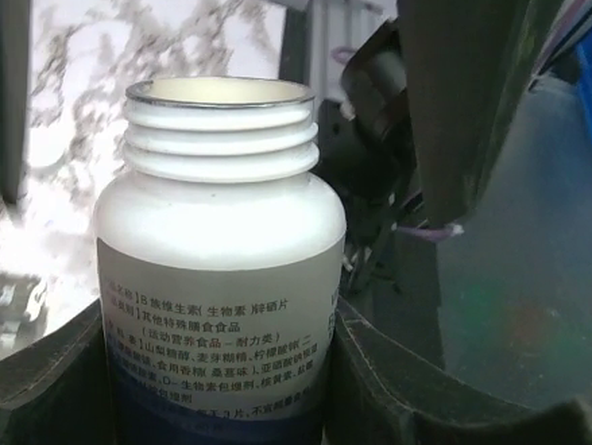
What's the distance between the point at (410, 362) and the point at (255, 421), in centimetres? Tell me briefly.
=> Roughly 3.0 centimeters in a straight line.
Of the two, the point at (364, 144) and the point at (255, 421), which is closest to the camera? Tell me briefly.
=> Closer: the point at (255, 421)
Report the point-to-point distance between the point at (576, 305) and the point at (364, 144). Answer in centimetres. Tell me briefly.
=> Just about 26.1 centimeters.
How far is the point at (546, 402) from me, looking through this camera, in centimetres? Tell me briefly.
=> 43.6 centimeters or so.
Hey, which is nearer the camera, the point at (554, 128) or the point at (136, 115)? Tell me briefly.
=> Looks like the point at (136, 115).
